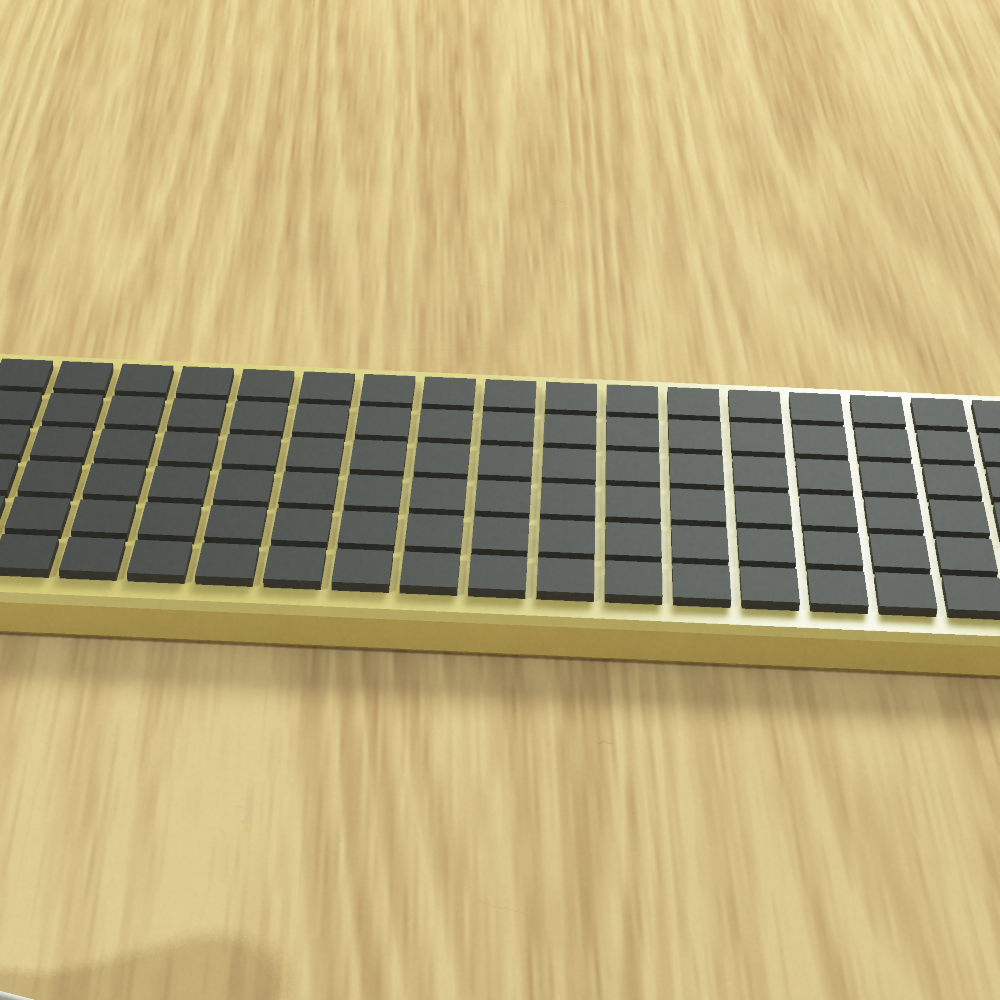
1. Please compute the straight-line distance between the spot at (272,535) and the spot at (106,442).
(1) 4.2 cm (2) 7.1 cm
(2) 7.1 cm
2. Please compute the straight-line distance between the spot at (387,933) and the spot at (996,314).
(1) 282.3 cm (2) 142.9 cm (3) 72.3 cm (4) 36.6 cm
(4) 36.6 cm
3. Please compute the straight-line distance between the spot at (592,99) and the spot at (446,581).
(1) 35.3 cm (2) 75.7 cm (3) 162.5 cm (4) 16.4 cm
(1) 35.3 cm
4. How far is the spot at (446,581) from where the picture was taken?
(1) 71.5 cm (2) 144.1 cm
(1) 71.5 cm
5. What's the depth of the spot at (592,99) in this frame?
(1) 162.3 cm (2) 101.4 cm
(2) 101.4 cm
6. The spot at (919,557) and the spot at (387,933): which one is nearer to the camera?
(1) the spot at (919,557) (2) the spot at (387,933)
(2) the spot at (387,933)
